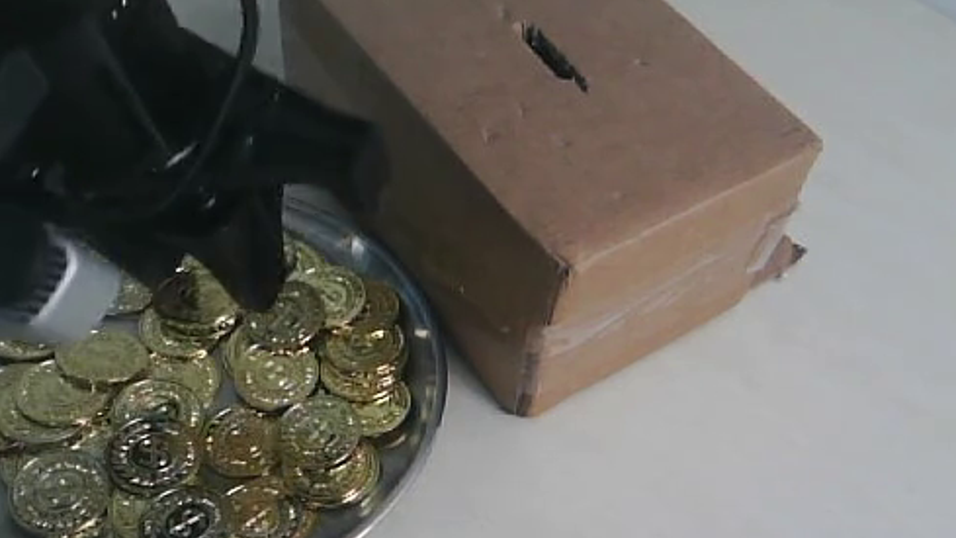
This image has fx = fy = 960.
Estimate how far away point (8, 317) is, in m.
0.25
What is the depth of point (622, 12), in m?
0.41
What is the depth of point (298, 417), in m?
0.38
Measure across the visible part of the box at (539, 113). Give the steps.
Real size: about 16.2 cm
Edge pixels: (372, 225), (683, 18)
Size in the image = sqrt((683 - 372)^2 + (225 - 18)^2) = 374 px
